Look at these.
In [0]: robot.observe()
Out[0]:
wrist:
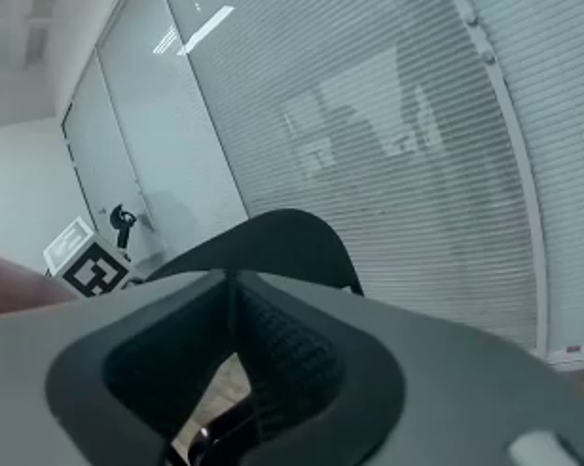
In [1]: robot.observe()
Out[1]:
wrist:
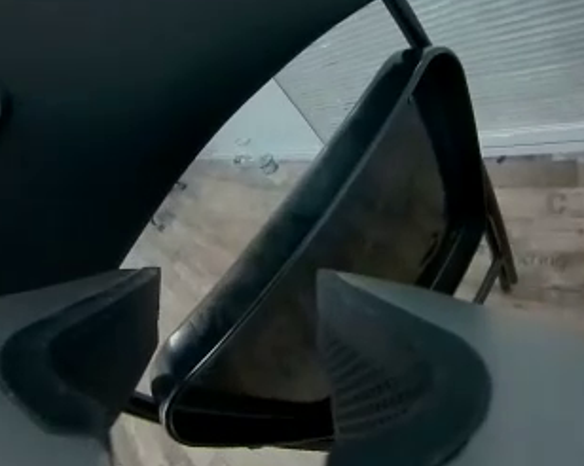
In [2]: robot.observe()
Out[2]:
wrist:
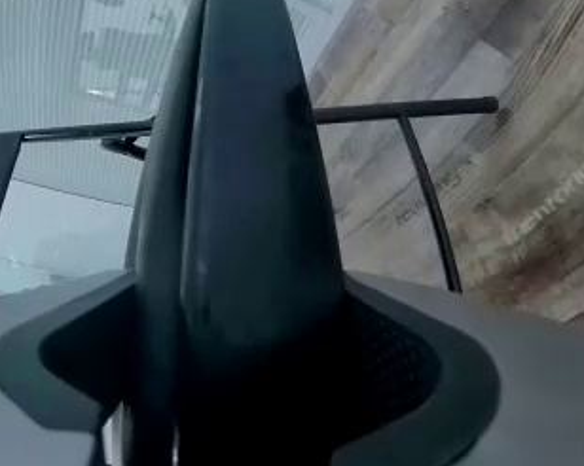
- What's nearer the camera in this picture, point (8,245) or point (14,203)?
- point (14,203)
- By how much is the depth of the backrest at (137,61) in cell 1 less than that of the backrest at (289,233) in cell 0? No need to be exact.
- 0.39 m
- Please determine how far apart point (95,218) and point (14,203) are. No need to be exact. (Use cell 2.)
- 0.48 m
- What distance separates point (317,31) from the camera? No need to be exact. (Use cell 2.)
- 0.74 m
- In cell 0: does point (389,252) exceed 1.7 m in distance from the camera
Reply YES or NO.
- NO
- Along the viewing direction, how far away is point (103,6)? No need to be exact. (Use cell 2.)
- 0.51 m
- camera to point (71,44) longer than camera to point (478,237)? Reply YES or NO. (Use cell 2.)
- YES
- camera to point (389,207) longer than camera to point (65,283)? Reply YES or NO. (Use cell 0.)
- YES
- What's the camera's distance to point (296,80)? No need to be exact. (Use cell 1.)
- 1.07 m
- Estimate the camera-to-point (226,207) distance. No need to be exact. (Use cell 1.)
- 1.89 m
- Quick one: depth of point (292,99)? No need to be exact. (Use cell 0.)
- 1.07 m
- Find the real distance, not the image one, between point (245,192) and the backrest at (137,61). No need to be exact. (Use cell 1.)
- 1.77 m
